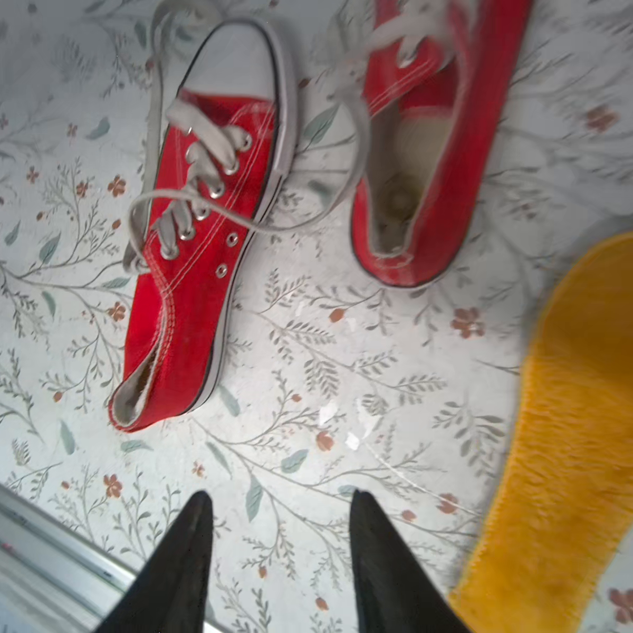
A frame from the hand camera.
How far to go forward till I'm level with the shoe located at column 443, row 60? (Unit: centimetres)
13.8 cm.

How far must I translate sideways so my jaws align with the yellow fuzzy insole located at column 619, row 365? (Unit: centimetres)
Right: 17.4 cm.

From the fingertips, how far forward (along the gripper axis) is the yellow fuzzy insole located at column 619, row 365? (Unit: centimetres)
9.3 cm.

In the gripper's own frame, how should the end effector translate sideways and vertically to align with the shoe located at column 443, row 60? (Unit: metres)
Right: 0.073 m, then up: 0.112 m.

